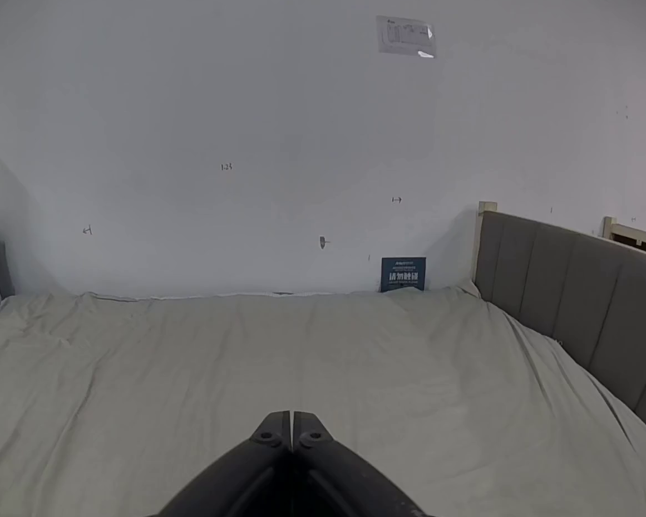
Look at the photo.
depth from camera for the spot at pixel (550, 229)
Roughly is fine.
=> about 70 cm
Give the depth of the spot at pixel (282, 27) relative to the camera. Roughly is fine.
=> about 96 cm
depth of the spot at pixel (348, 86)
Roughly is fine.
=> about 104 cm
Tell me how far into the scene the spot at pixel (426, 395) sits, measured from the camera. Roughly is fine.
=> about 54 cm
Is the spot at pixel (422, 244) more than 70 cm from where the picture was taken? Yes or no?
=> yes
